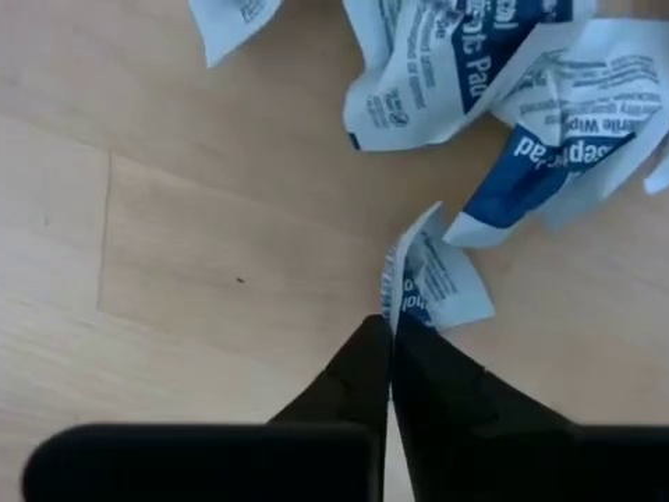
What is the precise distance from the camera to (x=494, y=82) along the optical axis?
0.079 m

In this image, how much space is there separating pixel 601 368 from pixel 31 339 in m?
0.163

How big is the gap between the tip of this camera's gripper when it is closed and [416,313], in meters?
0.009

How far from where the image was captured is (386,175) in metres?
0.101

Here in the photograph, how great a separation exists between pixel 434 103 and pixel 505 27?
0.70 inches

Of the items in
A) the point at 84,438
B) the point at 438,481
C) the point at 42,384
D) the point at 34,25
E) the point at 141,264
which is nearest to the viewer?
the point at 84,438

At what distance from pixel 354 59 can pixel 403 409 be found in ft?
0.231

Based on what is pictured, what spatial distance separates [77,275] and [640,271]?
0.143 m

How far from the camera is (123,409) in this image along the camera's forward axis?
14.4 cm

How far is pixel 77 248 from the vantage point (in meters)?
0.118

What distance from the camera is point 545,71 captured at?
0.256ft

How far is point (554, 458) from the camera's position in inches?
1.46

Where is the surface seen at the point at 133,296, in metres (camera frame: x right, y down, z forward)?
(-0.055, 0.012, 0.124)

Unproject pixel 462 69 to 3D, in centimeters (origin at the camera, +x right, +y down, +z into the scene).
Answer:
(2.2, -3.2, 7.8)

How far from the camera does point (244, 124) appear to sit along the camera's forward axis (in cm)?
9.9

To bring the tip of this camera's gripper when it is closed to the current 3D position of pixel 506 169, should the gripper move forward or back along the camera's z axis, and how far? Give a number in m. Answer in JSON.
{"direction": "back", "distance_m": 0.028}

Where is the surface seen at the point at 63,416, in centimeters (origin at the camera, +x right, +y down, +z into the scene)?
(-9.0, 5.5, 14.9)

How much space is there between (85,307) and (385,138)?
9.6 centimetres

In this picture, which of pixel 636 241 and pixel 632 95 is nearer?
pixel 632 95

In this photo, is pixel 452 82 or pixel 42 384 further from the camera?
pixel 42 384

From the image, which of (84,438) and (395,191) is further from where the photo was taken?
(395,191)

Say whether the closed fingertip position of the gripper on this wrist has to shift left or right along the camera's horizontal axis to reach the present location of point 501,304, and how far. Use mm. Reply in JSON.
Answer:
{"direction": "right", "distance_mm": 29}

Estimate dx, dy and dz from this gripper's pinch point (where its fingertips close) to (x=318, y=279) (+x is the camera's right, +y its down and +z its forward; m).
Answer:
(-0.017, -0.012, 0.006)

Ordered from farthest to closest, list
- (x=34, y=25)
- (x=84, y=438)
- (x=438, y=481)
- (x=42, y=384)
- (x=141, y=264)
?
1. (x=42, y=384)
2. (x=141, y=264)
3. (x=34, y=25)
4. (x=438, y=481)
5. (x=84, y=438)

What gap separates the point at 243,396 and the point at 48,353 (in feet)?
0.198

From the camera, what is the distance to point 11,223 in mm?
117

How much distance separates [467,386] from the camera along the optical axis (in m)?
0.067
